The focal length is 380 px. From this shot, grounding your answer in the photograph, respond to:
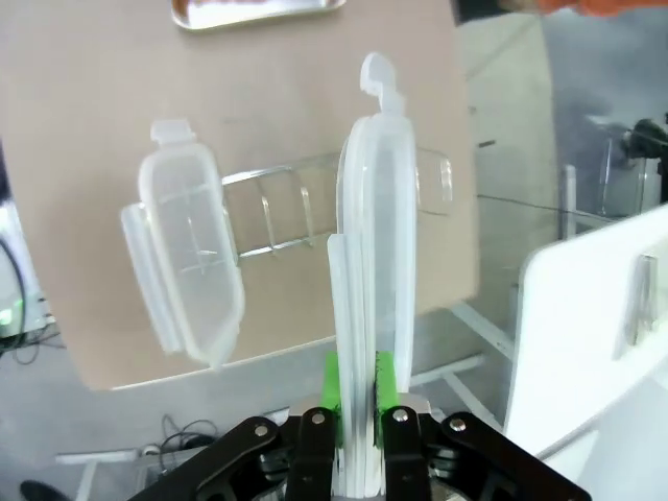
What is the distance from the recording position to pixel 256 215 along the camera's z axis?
1.352 feet

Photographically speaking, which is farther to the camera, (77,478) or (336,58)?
(77,478)

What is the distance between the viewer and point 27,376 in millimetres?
1140

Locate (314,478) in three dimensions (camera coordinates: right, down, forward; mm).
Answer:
(-3, 50, 79)

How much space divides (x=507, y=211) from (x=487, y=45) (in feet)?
2.054

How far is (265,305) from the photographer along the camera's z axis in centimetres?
44.5

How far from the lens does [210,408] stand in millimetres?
1294

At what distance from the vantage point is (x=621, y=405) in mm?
845

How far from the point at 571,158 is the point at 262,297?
1468 millimetres

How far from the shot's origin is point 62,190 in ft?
1.209

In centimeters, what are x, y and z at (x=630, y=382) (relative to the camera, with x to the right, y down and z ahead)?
(78.6, 31.0, 72.1)

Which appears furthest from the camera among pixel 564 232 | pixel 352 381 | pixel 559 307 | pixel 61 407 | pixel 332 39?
pixel 564 232

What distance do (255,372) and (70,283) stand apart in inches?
37.51

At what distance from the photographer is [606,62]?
1193 millimetres

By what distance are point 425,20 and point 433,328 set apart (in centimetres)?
120.8

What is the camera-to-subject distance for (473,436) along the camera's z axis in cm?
9.0

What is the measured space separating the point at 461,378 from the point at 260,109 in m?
1.454

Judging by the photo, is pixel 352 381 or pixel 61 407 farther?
pixel 61 407

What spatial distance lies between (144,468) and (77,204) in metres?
1.395

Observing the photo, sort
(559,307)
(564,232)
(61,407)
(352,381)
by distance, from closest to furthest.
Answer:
(352,381), (559,307), (61,407), (564,232)

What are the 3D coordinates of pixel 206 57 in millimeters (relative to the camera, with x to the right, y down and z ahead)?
(-128, -218, 351)

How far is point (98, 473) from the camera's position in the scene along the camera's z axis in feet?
4.208

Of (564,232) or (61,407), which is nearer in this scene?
(61,407)
